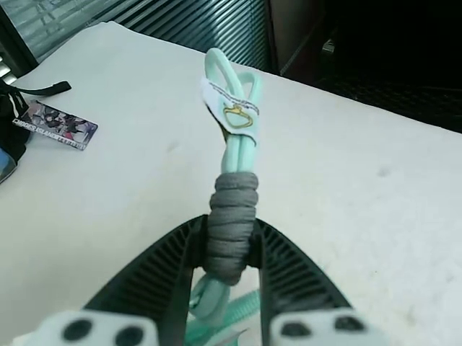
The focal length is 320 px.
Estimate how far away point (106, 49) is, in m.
0.577
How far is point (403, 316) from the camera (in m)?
0.306
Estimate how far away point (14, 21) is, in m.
0.575
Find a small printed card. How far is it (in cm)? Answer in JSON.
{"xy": [58, 124], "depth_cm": 45.0}
